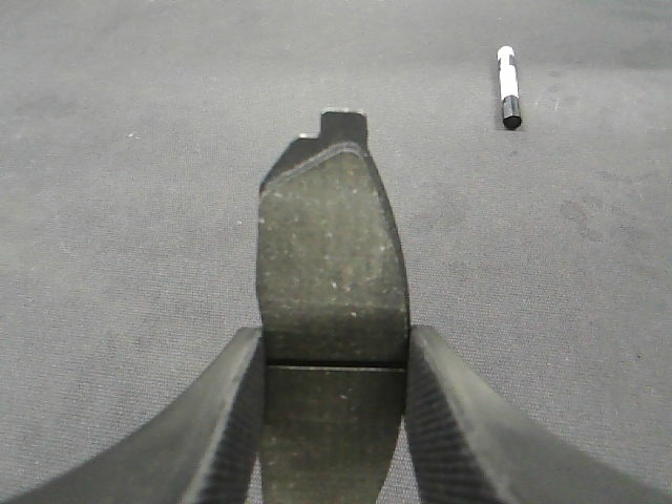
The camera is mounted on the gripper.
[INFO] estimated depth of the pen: 53.1 cm
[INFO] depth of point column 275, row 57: 62.6 cm
